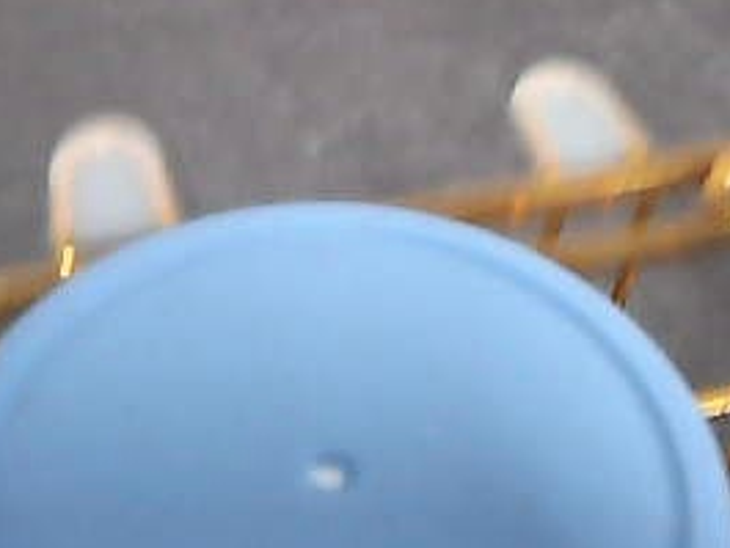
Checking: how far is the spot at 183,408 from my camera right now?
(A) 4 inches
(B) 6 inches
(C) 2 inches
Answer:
A
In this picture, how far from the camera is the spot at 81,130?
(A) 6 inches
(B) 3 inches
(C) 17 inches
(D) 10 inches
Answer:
C
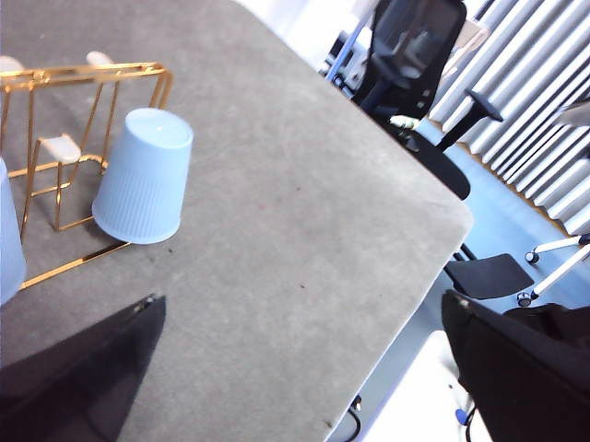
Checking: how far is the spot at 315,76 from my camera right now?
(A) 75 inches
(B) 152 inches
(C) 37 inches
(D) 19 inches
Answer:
C
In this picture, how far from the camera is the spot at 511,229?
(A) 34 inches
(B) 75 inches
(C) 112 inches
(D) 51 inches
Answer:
C
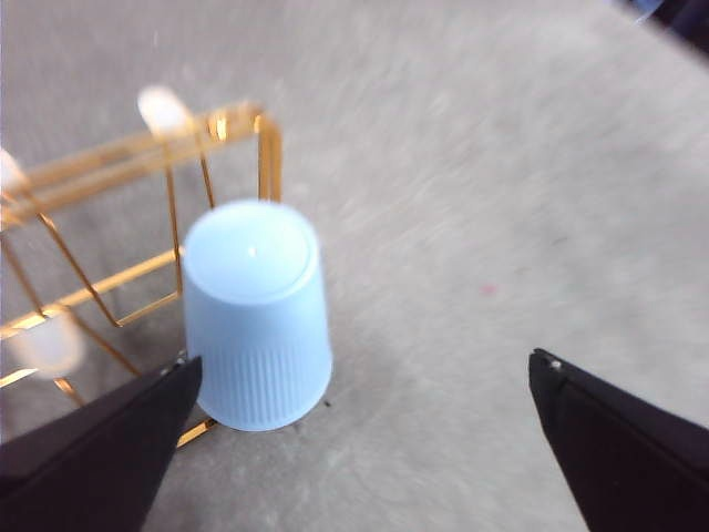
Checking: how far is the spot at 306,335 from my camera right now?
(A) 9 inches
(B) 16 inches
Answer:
A
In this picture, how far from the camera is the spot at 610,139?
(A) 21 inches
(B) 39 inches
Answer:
A
